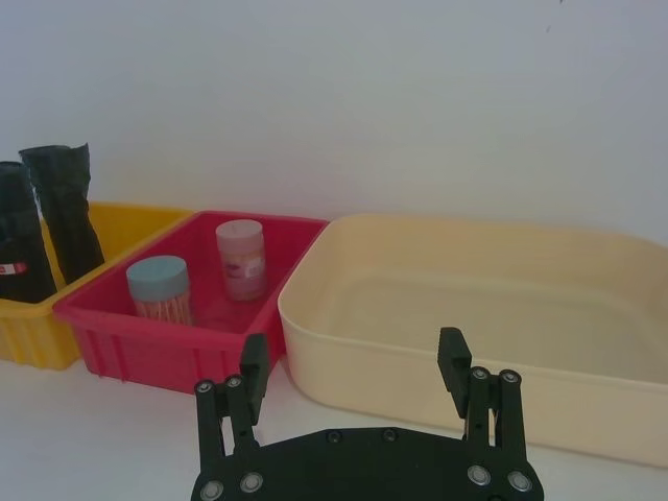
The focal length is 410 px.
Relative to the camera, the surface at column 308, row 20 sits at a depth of 43.0 centimeters.
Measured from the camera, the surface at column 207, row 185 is 55.1 centimeters away.
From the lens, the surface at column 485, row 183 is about 44.4 centimeters away.
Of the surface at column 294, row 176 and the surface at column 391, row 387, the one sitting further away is the surface at column 294, row 176.
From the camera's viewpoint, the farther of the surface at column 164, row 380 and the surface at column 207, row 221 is the surface at column 207, row 221.
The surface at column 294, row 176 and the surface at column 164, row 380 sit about 28.2 centimeters from each other.
